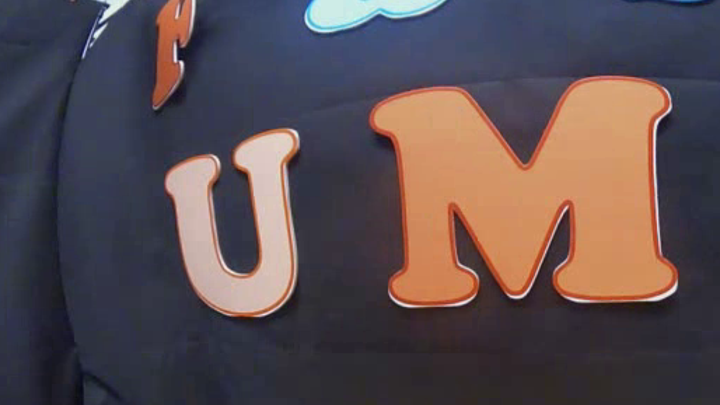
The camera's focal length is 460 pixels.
I want the one farther from the camera, point [202, 152] or point [296, 374]. Answer: Point [202, 152].
How far into the scene is point [694, 283], counting from the camera? Answer: Roughly 0.425 m.
the depth at point [600, 346]? Answer: Roughly 0.467 m.
